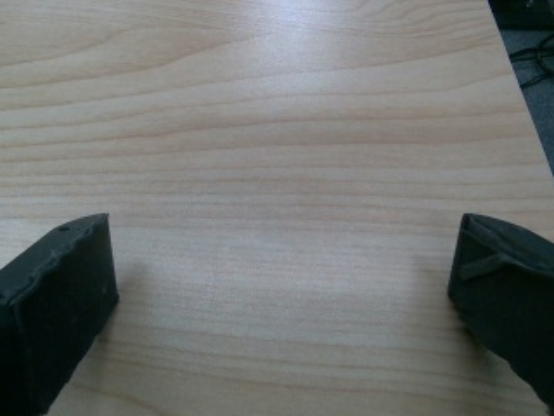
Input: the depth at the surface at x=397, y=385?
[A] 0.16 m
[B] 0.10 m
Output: B
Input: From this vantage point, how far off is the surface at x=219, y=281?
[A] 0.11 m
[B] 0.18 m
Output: A
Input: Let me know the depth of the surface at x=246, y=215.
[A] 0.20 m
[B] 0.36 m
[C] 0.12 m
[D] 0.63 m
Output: C
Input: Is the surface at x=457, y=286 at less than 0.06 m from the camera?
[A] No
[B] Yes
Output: A
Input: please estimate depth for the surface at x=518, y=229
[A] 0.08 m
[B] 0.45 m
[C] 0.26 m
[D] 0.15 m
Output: A
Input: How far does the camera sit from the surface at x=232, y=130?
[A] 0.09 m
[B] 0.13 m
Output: B
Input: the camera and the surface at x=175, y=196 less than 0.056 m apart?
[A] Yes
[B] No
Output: B
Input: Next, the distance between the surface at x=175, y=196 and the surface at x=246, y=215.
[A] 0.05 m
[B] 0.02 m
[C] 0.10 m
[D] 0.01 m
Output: B
